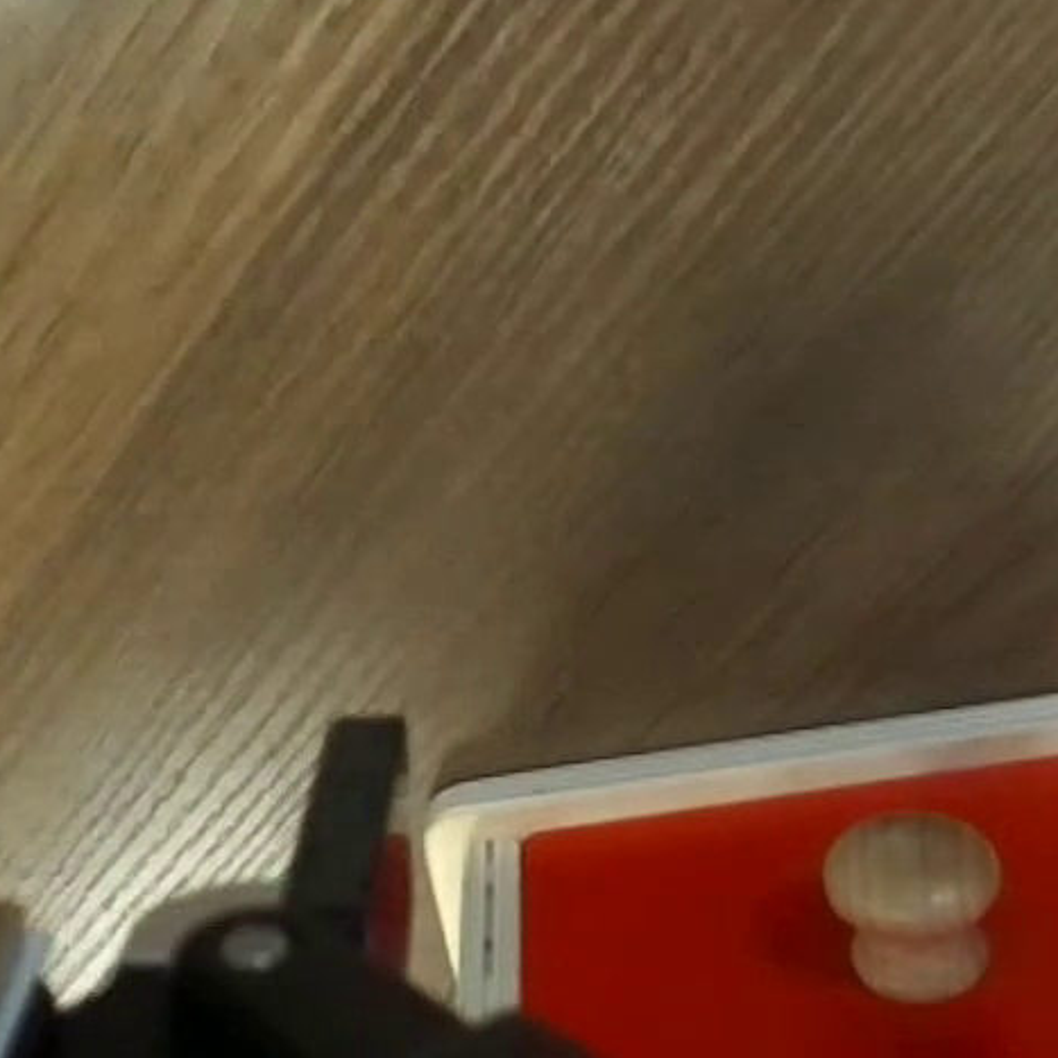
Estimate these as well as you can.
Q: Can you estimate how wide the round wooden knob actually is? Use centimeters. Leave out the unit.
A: 2.1
